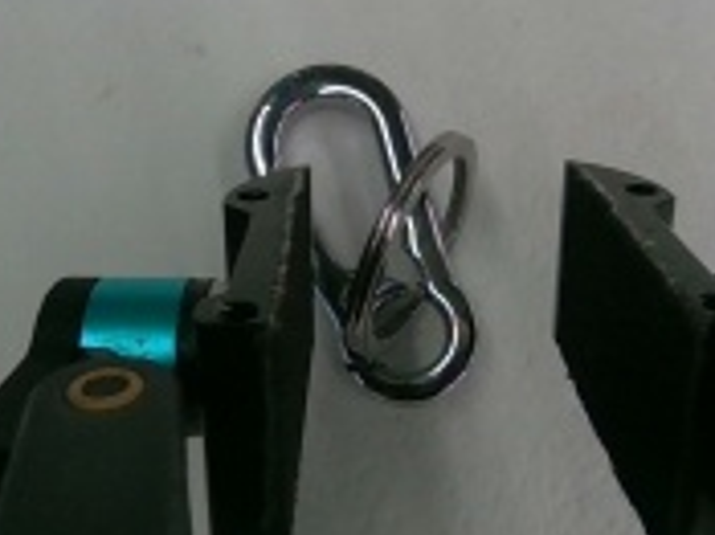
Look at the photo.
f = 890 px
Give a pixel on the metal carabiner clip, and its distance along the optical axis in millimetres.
<349, 210>, 126mm

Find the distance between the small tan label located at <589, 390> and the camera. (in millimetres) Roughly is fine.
There isn't a small tan label in this view.

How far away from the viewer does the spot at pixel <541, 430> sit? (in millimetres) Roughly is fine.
~123mm

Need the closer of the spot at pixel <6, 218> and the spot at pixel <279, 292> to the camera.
the spot at pixel <279, 292>

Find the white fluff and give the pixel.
I can't see the white fluff here.

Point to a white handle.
I can't tell, because I don't see any white handle.

